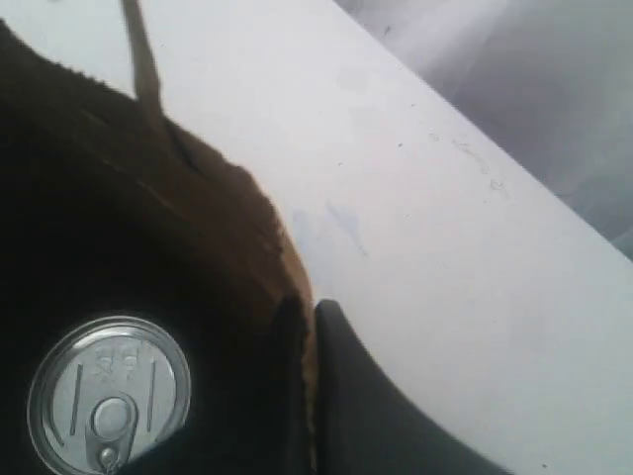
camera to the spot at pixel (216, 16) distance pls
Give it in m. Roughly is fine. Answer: 0.48 metres
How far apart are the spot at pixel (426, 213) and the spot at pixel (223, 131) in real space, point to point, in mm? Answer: 188 millimetres
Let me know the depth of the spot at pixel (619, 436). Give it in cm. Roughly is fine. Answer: 35 centimetres
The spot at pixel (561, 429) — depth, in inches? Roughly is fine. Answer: 14 inches
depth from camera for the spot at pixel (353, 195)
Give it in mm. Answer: 411 millimetres
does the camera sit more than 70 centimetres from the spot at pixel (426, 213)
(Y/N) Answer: N
